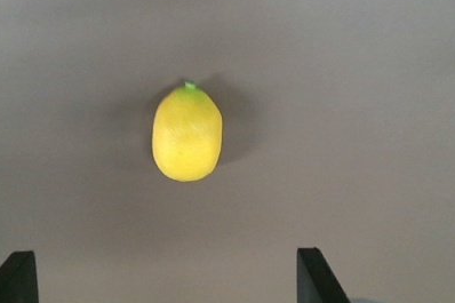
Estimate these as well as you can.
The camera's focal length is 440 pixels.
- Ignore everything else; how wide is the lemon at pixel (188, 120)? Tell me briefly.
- Roughly 5.8 cm.
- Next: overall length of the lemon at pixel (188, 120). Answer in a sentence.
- It's 8.6 cm long.
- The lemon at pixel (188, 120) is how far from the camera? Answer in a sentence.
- The depth is 36.7 cm.
